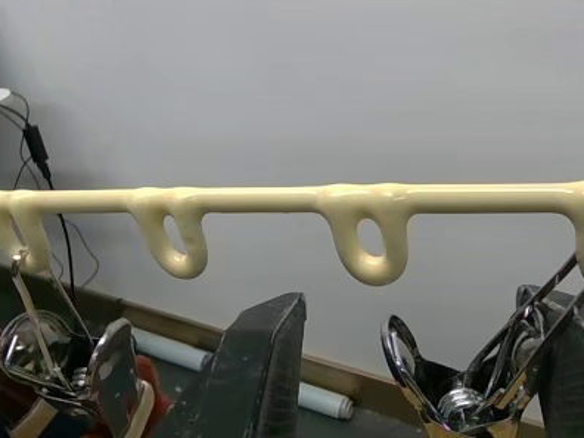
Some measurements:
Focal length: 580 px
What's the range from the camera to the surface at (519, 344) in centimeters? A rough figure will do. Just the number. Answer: 9
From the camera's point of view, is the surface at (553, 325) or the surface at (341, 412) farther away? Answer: surface at (341, 412)
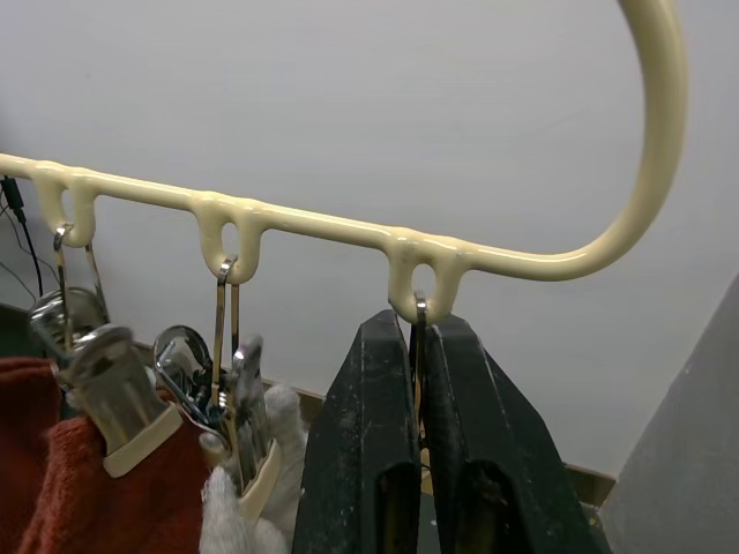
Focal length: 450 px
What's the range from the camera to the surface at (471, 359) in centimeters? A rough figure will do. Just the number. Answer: 8
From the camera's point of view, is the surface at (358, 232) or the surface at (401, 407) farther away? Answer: surface at (358, 232)
